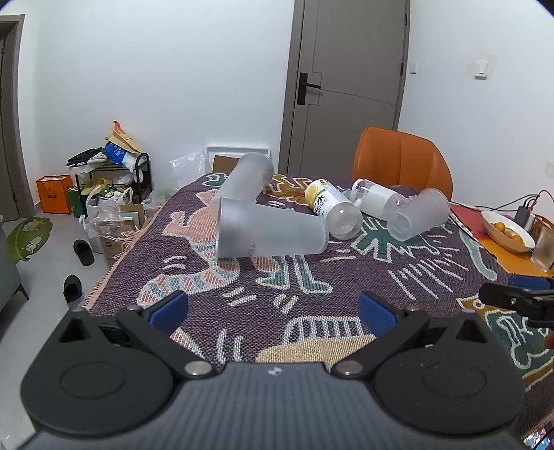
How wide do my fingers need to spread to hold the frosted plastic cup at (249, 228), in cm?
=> roughly 6.4 centimetres
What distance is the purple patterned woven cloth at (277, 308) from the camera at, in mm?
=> roughly 282 millimetres
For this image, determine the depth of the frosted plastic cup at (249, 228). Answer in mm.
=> roughly 313 millimetres
